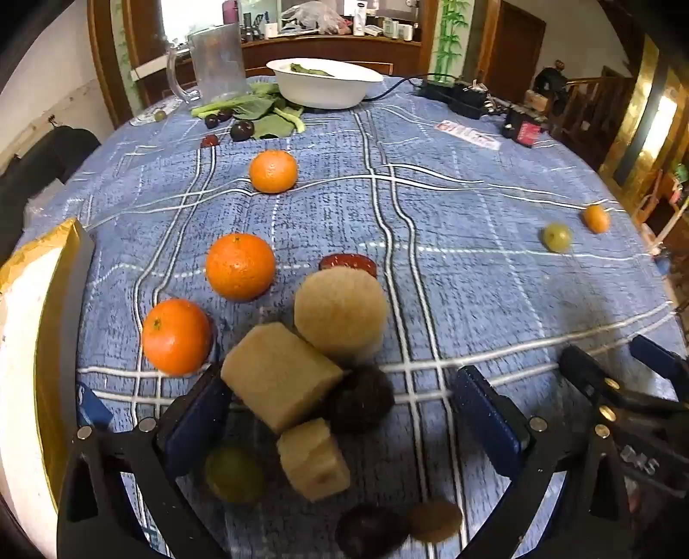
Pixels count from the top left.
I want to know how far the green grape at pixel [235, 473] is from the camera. approx. 74 mm
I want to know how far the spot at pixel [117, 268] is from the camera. approx. 139 mm
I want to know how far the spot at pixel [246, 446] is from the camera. approx. 94 mm
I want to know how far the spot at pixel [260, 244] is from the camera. approx. 123 mm
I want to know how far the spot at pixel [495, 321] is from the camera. approx. 129 mm
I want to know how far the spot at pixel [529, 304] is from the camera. approx. 135 mm
